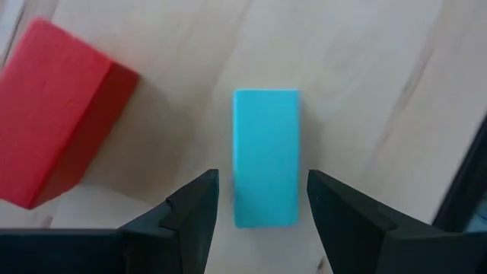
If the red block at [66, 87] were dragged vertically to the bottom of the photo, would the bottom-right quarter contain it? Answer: No.
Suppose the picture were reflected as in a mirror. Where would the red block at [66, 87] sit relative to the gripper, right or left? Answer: Right.
